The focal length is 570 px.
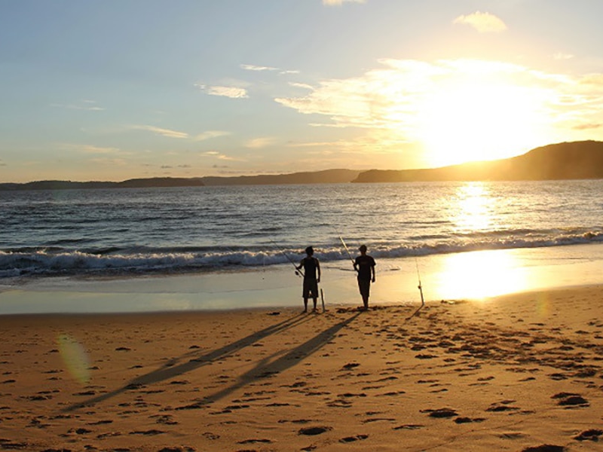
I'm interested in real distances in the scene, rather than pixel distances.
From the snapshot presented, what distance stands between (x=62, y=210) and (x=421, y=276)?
49439mm

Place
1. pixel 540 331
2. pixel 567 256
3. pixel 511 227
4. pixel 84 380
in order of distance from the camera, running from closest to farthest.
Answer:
pixel 84 380
pixel 540 331
pixel 567 256
pixel 511 227

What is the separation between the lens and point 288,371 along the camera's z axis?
7.29 meters

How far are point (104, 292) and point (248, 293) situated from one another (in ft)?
13.6

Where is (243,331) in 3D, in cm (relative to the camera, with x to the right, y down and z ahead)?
(-104, 188, 1020)

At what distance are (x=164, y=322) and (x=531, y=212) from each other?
41075 mm

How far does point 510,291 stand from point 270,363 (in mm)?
8673

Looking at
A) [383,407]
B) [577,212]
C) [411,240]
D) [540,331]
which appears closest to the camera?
[383,407]

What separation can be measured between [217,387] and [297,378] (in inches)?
38.5

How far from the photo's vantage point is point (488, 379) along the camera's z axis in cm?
641

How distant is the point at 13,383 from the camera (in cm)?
702

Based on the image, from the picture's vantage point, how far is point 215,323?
36.4 ft

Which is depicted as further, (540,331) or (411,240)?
(411,240)

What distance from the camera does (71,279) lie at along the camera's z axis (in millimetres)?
18687

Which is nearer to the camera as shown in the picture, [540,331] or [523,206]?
[540,331]

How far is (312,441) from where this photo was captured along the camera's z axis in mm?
4639

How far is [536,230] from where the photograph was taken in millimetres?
31750

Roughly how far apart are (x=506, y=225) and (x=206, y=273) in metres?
22.9

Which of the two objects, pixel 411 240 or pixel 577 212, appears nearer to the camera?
pixel 411 240

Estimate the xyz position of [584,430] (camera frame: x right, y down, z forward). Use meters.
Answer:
(2.23, 1.61, 4.55)

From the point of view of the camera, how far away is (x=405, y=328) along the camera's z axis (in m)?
10.1

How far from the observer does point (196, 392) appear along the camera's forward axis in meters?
6.38

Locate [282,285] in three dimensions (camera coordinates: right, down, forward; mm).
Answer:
(-552, 1695, 16367)
